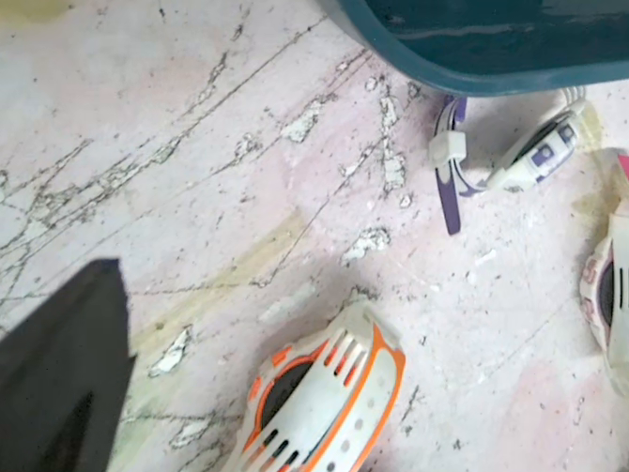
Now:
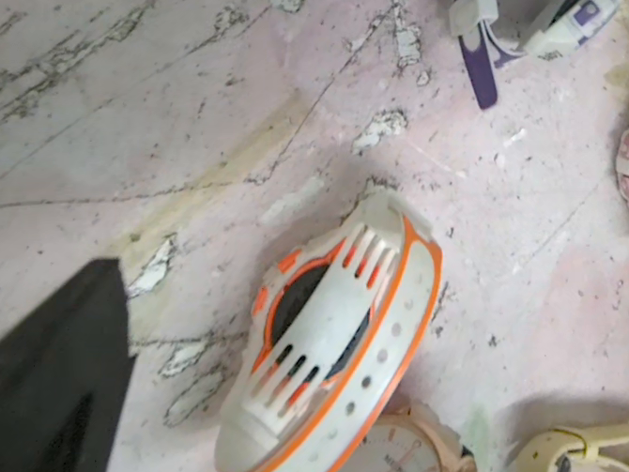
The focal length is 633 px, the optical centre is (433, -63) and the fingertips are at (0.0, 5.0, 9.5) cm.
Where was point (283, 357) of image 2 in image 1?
[270, 439]
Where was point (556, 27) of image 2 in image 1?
[516, 166]
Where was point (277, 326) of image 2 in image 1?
[266, 412]
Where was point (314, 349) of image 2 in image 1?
[295, 435]
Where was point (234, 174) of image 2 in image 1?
[241, 277]
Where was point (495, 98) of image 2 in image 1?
[461, 225]
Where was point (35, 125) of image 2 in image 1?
[91, 229]
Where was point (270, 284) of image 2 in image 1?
[263, 375]
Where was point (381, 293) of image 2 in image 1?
[351, 391]
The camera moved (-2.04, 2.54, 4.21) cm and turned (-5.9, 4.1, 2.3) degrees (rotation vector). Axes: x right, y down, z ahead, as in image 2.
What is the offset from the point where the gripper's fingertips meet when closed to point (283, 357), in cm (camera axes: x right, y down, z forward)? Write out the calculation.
In image 1: (270, 439)
Lens distortion: small, but non-square pixels can throw off triangulation
Depth ≈ 15.0 cm
Right of the camera ≈ -3.5 cm
Down from the camera ≈ 9.3 cm
Offset = (right, down, depth) - fingertips = (-3.5, 9.3, 15.0) - (0.0, 5.0, 9.5) = (-3.5, 4.3, 5.5) cm
Between the fingers? no
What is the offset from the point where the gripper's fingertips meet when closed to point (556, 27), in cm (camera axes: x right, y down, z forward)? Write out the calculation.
In image 1: (516, 166)
Lens distortion: small
Corrected for the turn = (516, 166) rotated by (5.9, -4.1, -2.3) degrees = (476, 91)
Disparity in x = 476 - 556 = -80 px
Pixels from centre = 476 - 433 = 43 px
Depth = (focal length * move right - pixels from centre * move ahead) / disparity = (633 * (-2.04) - 43 * 4.21) / (-80) = (-1291.32 - 181.03) / (-80) = -1472.35 / (-80) = 18.4 cm
Right of the camera = (x - centre x) * depth / focal length = (556 - 433) * 18.4 / 633 = 3.6 cm
Down from the camera = (y - centre y) * depth / focal length = (27 - (-63)) * 18.4 / 633 = 2.6 cm
Offset = (right, down, depth) - fingertips = (3.6, 2.6, 18.4) - (0.0, 5.0, 9.5) = (3.6, -2.4, 8.9) cm
Between the fingers? no
